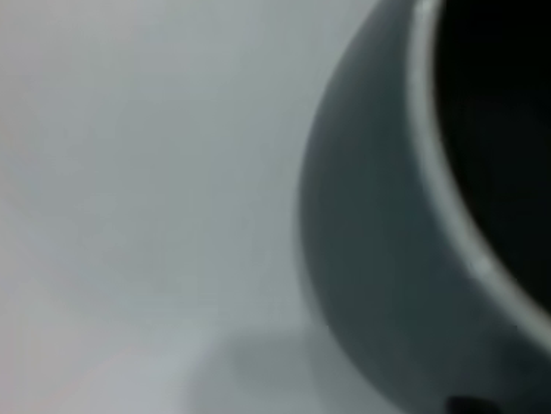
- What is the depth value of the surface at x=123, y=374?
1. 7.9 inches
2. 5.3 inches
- 1.
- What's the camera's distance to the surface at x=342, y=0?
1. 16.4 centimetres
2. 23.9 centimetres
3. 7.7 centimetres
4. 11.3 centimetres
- 2.
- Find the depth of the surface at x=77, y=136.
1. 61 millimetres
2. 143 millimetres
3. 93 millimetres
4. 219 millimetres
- 4.
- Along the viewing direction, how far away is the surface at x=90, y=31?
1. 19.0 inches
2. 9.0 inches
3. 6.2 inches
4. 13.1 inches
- 2.
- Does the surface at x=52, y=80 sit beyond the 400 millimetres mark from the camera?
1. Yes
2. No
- 2.
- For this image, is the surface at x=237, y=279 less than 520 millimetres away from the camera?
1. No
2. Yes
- 2.
